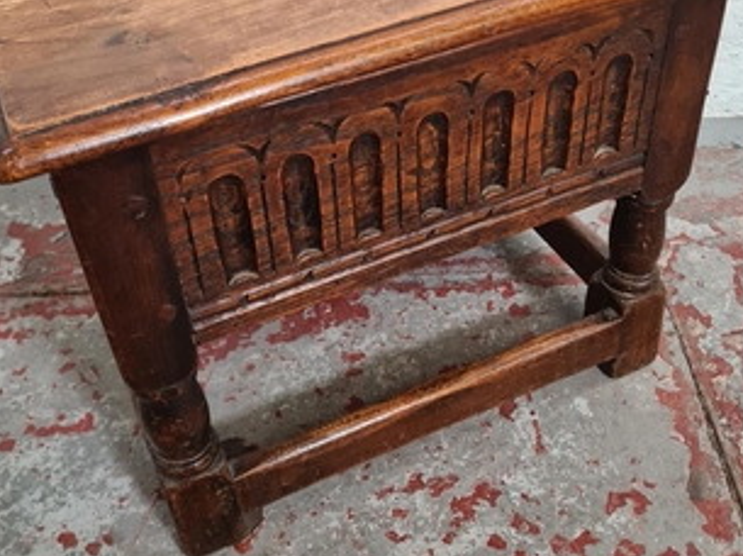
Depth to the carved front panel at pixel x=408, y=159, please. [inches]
approx. 28.6 in
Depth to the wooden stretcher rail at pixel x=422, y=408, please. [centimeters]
approx. 86.5 cm
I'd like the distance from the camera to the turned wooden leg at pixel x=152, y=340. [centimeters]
approx. 70.5 cm
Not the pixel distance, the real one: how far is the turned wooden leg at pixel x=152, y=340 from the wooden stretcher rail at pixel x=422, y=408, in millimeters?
approx. 237 mm
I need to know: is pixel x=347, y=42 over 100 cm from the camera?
no
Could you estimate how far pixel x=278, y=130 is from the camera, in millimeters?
approx. 674 mm
